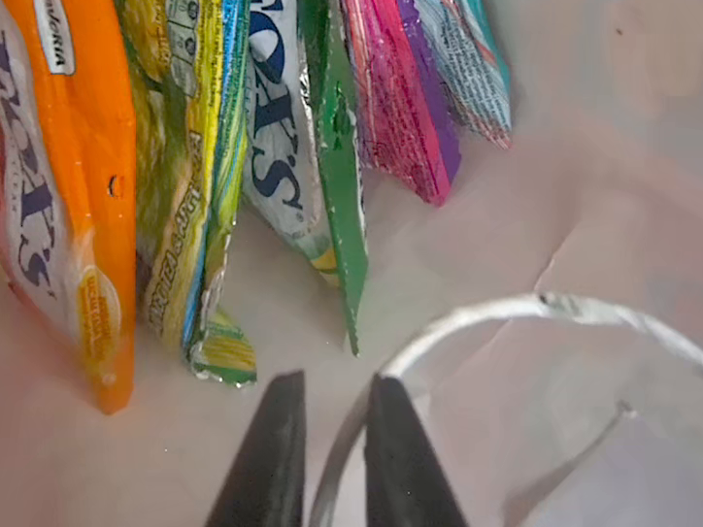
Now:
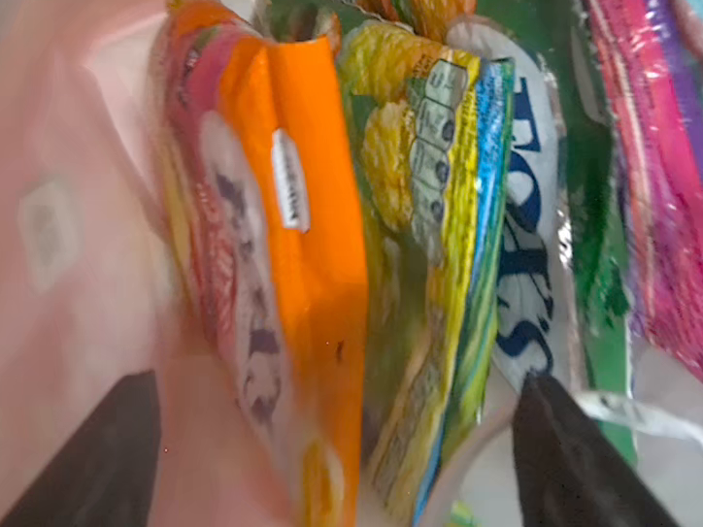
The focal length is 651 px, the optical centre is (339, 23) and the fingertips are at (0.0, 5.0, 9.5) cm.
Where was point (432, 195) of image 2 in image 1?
[186, 33]
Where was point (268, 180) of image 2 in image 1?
[31, 27]
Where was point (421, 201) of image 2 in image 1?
[177, 42]
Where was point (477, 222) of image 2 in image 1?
[224, 49]
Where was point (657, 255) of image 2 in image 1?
[374, 84]
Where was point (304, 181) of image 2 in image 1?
[68, 23]
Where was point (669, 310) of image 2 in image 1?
[385, 130]
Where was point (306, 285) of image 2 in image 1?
[75, 127]
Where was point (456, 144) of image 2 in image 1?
out of view
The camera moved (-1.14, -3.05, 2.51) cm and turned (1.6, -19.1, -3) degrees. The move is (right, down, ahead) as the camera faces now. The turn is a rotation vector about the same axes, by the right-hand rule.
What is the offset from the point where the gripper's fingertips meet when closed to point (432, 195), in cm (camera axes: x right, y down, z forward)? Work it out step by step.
Match in image 1: (186, 33)
Lens distortion: small
Corrected for the turn = (186, 33) rotated by (-1.6, 19.1, 3) degrees = (405, 49)
Parallax in y = 49 - 195 = -146 px
Pixels from centre = 49 - 23 = 26 px
Depth = (focal length * move down - pixels from centre * move ahead) / parallax = (651 * (-3.05) - 26 * 2.51) / (-146) = (-1985.55 - 65.26) / (-146) = -2050.81 / (-146) = 14.0 cm
Right of the camera ~ 2.0 cm
Down from the camera ~ 3.5 cm
From the fingertips = (right, down, depth) - fingertips = (2.0, 3.5, 14.0) - (0.0, 5.0, 9.5) = (2.0, -1.5, 4.5) cm
Between the fingers? no
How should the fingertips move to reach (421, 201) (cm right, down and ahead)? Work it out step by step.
Match in image 1: (177, 42)
Lens distortion: small
Corrected for the turn = (177, 42) rotated by (-1.6, 19.1, 3) degrees = (396, 57)
Parallax in y = 57 - 201 = -144 px
Pixels from centre = 57 - 23 = 34 px
Depth = (focal length * move down - pixels from centre * move ahead) / parallax = (651 * (-3.05) - 34 * 2.51) / (-144) = (-1985.55 - 85.34) / (-144) = -2070.89 / (-144) = 14.4 cm
Right of the camera ~ 1.8 cm
Down from the camera ~ 3.7 cm
From the fingertips = (right, down, depth) - fingertips = (1.8, 3.7, 14.4) - (0.0, 5.0, 9.5) = (1.8, -1.3, 4.9) cm
Between the fingers? no
